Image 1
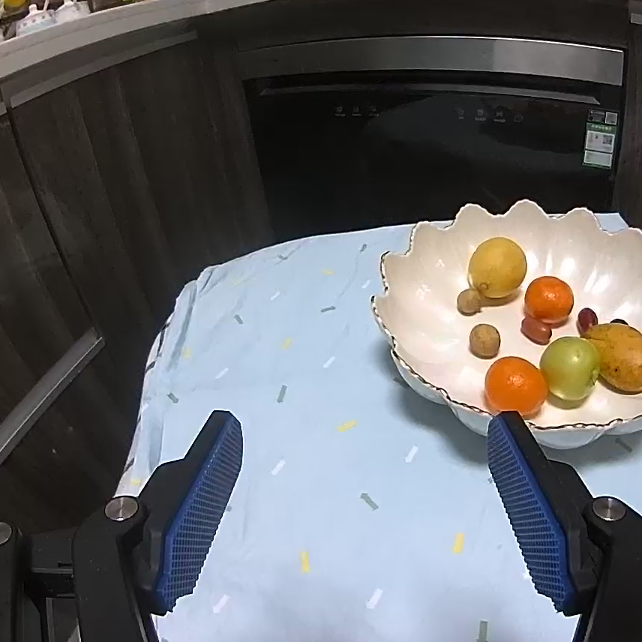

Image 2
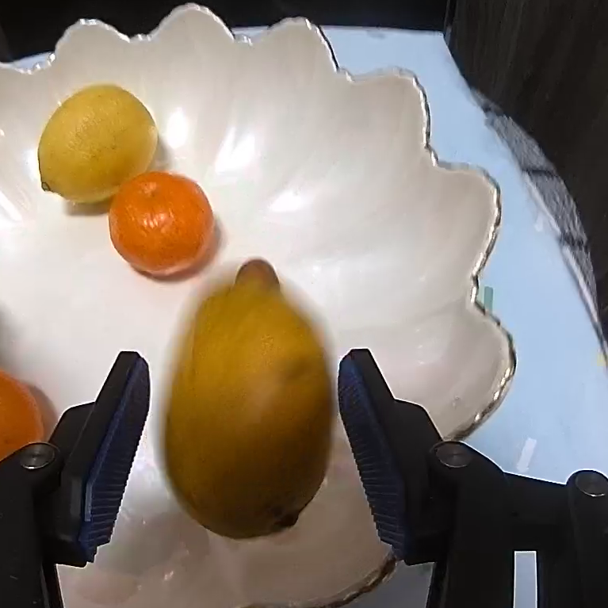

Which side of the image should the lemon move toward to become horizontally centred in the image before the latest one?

left

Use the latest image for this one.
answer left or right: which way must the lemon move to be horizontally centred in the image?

right

